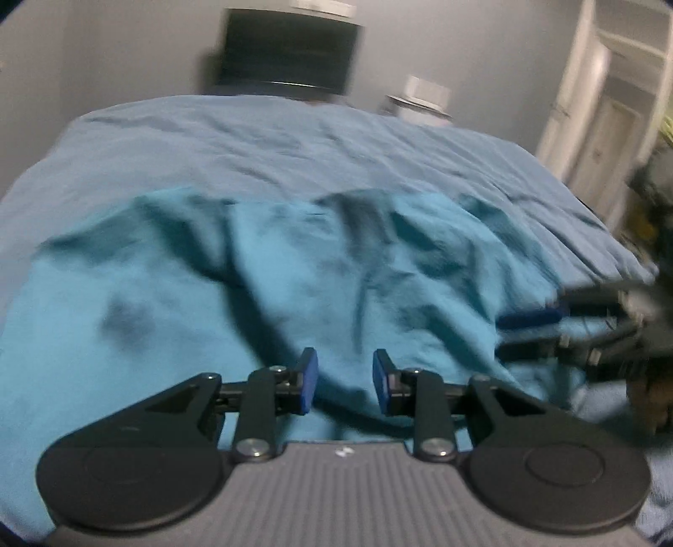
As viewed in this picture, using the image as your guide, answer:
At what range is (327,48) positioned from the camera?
1.534m

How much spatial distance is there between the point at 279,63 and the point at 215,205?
5.729 feet

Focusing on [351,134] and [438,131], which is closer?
[351,134]

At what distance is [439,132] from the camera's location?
45.51 inches

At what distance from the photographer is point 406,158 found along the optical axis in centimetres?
78.3

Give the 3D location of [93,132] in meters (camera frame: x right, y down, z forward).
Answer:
(-0.724, -0.437, 0.635)

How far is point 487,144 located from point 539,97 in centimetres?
203.7

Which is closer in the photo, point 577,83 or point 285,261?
point 285,261

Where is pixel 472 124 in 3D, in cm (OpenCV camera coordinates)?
(110.3, -133.1, 227.8)

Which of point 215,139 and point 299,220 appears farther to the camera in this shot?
point 215,139

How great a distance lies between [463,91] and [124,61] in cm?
250.2

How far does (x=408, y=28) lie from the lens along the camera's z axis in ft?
5.460

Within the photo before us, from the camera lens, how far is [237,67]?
1.467 m

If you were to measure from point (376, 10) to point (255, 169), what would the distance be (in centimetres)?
194.7

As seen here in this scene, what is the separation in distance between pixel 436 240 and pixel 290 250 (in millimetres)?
160

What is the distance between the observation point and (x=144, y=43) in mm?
1281

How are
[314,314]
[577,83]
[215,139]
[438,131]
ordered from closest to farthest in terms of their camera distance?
[314,314]
[215,139]
[438,131]
[577,83]

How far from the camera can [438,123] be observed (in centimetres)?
201.0

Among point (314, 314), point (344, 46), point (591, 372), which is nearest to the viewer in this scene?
point (591, 372)

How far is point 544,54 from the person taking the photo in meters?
1.857

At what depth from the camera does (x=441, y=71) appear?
1928 millimetres

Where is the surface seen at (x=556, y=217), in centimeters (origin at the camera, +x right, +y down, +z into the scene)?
(66.2, -20.0, 80.0)

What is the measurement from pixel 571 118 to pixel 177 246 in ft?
11.018
